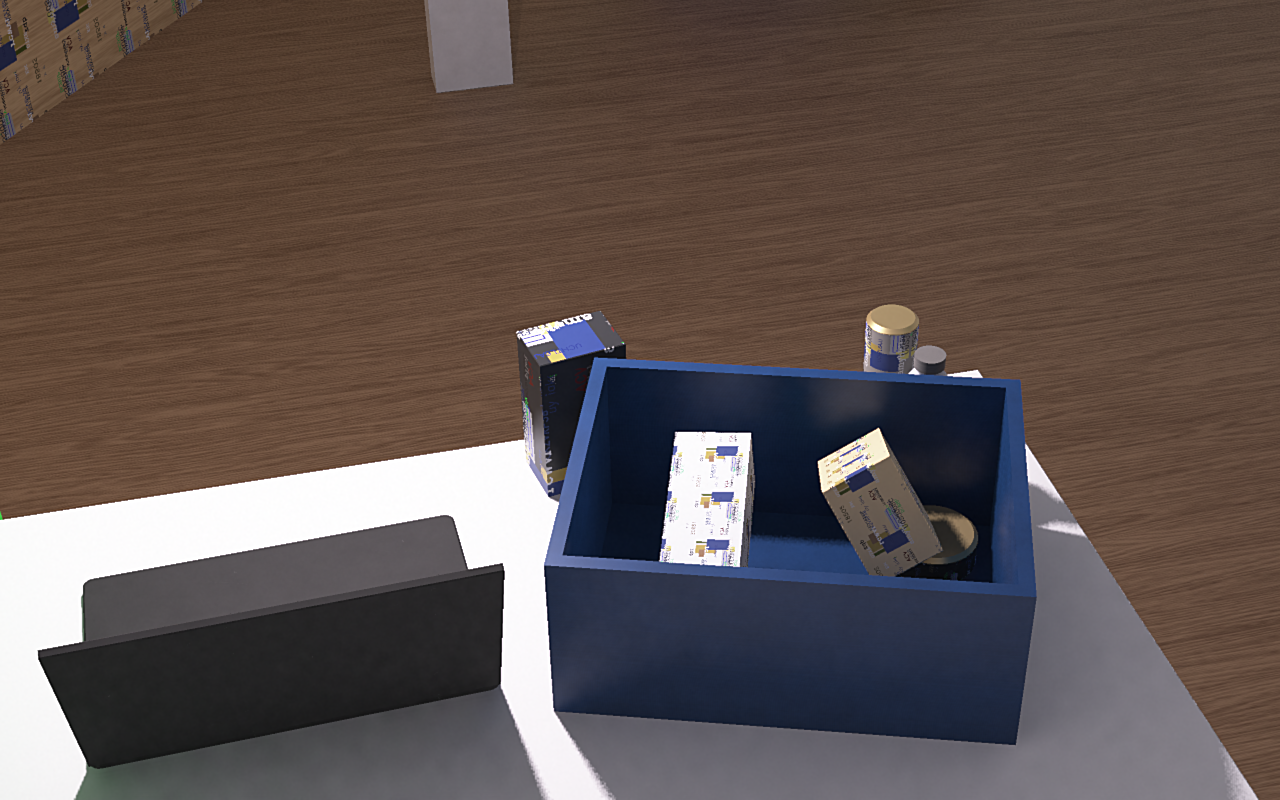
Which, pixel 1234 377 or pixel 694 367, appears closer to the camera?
pixel 694 367

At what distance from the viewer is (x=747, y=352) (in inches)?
138.80

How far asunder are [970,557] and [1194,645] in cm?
126.7

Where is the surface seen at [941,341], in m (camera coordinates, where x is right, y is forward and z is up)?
(0.574, 3.541, 0.111)

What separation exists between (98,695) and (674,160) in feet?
9.239

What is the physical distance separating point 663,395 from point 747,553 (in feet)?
0.627

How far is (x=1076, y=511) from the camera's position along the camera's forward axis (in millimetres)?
3127

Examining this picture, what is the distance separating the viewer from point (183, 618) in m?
1.722

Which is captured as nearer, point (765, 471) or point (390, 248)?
point (765, 471)

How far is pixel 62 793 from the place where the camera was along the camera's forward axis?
1568mm

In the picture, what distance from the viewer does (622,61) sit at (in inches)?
178.74

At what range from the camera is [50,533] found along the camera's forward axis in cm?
184.4

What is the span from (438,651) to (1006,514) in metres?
0.512

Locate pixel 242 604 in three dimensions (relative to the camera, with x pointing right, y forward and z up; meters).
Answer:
(-0.371, 1.736, -0.191)

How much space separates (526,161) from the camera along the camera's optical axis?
414.5cm

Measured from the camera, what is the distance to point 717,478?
1661 mm

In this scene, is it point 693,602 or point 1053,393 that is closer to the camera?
point 693,602

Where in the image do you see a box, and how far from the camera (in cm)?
(877, 506), 158.6 cm
